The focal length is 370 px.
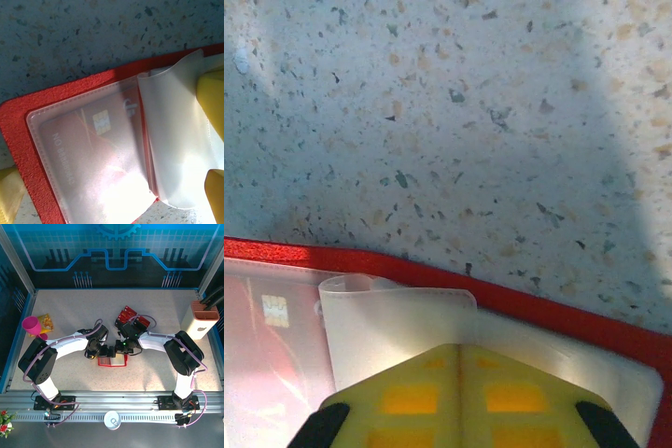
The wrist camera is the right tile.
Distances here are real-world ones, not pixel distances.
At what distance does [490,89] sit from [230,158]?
107 mm

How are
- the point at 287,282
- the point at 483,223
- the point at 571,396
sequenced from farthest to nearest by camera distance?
the point at 287,282 → the point at 483,223 → the point at 571,396

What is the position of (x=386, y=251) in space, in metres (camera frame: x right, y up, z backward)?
(-0.018, -0.008, -0.107)

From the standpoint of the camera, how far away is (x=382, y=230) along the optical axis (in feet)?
0.349

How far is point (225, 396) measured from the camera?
0.132 m

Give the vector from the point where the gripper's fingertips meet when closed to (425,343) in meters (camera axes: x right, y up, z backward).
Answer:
(-0.009, 0.004, -0.004)

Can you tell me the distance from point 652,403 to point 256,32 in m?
0.146

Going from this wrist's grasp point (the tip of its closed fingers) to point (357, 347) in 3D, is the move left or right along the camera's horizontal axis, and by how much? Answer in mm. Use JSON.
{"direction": "left", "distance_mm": 30}

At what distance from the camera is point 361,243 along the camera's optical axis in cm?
11.2

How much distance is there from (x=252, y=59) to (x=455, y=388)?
11.6 centimetres

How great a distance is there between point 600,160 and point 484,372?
0.049 m

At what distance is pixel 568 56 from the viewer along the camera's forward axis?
0.070 m

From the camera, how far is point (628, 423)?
77 millimetres

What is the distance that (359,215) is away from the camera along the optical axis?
0.110 metres

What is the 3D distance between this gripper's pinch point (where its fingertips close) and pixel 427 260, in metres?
0.028

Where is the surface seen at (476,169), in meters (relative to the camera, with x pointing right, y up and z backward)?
(0.007, 0.013, -0.086)

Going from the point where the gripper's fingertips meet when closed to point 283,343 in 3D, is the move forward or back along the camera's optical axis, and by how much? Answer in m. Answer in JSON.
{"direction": "forward", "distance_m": 0.026}

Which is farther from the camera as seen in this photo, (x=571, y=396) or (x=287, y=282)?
(x=287, y=282)

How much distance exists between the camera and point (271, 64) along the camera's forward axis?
113 millimetres

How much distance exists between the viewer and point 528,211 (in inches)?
3.23

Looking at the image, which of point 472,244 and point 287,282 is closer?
point 472,244

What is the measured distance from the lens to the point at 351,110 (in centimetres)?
10.2

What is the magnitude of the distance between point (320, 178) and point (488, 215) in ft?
0.189

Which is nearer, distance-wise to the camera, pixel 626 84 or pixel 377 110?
pixel 626 84

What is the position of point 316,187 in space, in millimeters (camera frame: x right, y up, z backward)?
(-41, 12, -116)

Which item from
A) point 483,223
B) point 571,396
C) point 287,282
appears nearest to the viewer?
point 571,396

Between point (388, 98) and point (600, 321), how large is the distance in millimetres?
74
